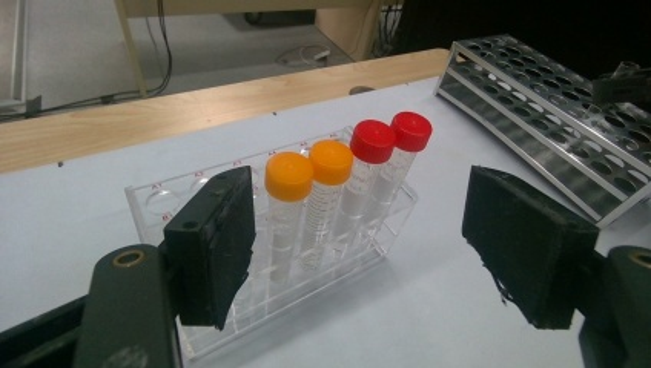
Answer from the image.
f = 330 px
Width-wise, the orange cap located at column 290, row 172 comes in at 2 centimetres.
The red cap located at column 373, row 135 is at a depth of 16 centimetres.
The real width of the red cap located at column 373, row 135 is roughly 2 centimetres.
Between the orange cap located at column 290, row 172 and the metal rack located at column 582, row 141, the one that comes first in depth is the orange cap.
